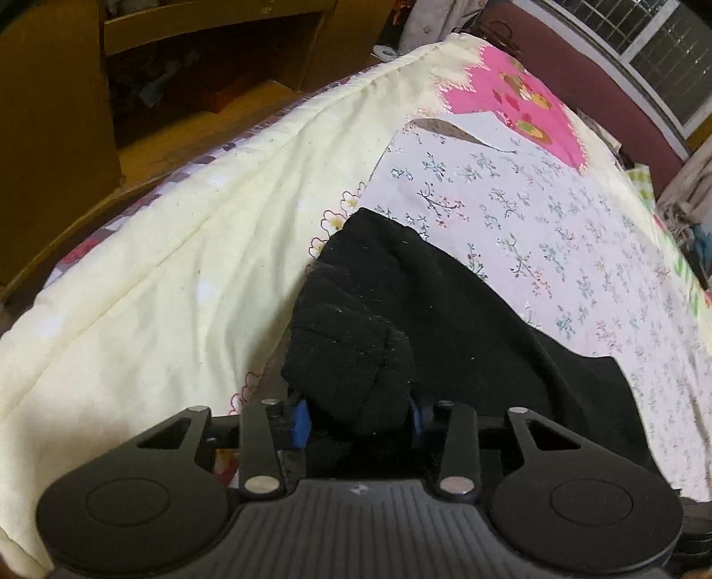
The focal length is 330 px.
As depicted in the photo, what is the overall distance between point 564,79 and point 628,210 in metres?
1.412

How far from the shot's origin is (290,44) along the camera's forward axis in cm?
67.7

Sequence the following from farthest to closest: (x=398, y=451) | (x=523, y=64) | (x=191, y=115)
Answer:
(x=523, y=64), (x=191, y=115), (x=398, y=451)

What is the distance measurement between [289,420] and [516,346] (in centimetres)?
16.4

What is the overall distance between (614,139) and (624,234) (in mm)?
1538

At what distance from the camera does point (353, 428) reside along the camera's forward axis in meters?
0.122

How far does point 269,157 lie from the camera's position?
205mm

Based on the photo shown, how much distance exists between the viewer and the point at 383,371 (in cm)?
12.8

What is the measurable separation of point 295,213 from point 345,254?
0.043 metres

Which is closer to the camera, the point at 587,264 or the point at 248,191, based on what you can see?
the point at 248,191

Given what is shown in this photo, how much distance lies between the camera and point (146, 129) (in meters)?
0.558

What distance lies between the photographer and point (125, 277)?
0.430ft

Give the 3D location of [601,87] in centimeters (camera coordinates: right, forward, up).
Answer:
(137.8, 116.5, 123.1)

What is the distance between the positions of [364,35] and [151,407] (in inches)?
43.05

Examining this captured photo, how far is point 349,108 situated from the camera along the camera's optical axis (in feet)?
0.904

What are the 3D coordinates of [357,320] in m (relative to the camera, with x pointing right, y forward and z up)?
(0.000, 0.138, -0.006)

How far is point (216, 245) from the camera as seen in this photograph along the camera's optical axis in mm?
167

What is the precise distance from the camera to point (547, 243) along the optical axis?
30.6 centimetres

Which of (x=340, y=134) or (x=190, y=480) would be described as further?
(x=340, y=134)

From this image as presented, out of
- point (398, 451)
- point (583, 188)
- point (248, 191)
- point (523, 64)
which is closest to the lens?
point (398, 451)

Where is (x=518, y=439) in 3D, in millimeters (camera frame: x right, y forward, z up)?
(41, 73, -34)

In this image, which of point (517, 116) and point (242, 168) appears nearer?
point (242, 168)

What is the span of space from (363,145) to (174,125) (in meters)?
0.612
